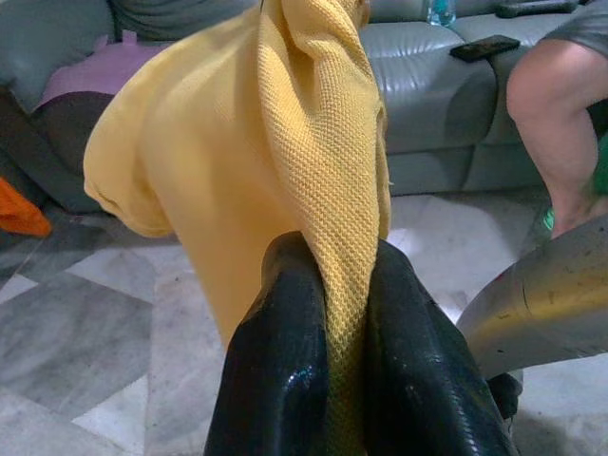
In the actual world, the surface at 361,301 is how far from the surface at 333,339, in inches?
0.3 in
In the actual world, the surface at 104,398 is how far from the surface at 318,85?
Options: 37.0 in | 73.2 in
37.0 in
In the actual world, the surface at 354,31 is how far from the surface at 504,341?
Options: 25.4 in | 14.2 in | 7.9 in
14.2 in
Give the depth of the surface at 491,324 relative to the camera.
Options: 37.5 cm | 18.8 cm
37.5 cm
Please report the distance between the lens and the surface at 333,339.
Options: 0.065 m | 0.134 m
0.065 m
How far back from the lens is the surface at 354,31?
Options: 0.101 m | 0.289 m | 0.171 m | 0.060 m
0.101 m
